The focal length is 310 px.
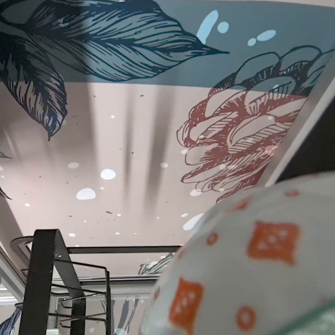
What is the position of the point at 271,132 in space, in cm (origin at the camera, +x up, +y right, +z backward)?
(3.8, 12.5, -39.6)

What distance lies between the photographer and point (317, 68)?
0.330 meters

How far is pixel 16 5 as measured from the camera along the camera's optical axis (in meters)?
0.263

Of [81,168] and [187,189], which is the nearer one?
[81,168]

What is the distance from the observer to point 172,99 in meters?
0.353

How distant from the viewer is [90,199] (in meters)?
0.493

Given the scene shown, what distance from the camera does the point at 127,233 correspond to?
0.588 m

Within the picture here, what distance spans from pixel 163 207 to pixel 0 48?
32.5 cm

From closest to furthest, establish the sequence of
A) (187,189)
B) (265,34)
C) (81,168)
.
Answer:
(265,34), (81,168), (187,189)

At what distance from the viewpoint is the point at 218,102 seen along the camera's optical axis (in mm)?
360

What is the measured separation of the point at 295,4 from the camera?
11.14 inches

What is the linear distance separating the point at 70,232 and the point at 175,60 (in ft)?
1.250

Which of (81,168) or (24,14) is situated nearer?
(24,14)

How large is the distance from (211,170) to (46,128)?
0.231 metres

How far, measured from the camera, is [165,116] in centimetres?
37.2

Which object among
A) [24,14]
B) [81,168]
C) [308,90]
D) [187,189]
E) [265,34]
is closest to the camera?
[24,14]

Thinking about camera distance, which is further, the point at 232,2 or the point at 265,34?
the point at 265,34

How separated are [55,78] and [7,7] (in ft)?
0.242

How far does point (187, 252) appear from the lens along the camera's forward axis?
0.264 ft

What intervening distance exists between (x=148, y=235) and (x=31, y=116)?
325 mm

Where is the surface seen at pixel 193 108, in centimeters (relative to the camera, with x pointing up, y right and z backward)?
(6.2, 2.9, -36.4)

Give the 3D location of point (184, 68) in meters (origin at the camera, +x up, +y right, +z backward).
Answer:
(0.092, 0.016, -0.324)

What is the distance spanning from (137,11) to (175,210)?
1.059ft
